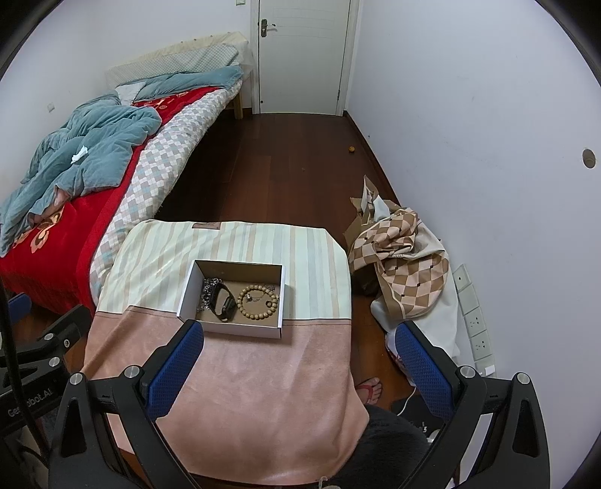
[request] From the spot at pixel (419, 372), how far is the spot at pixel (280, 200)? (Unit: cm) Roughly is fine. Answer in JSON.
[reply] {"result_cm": 127}
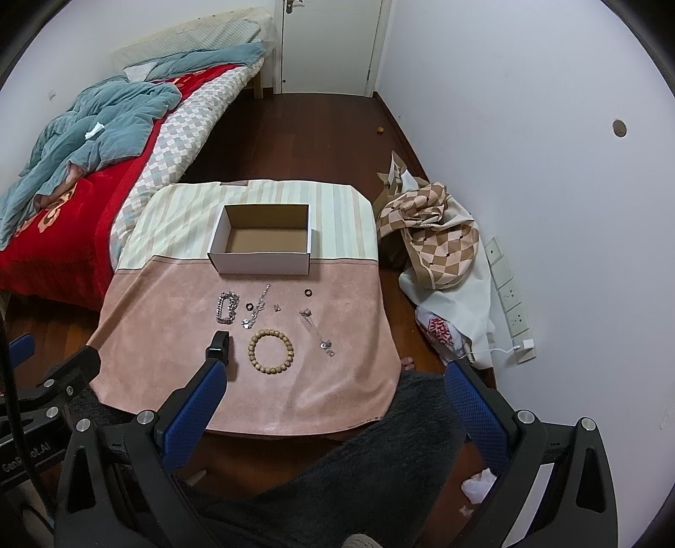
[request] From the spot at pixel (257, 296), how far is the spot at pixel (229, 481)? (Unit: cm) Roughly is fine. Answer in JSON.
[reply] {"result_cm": 68}
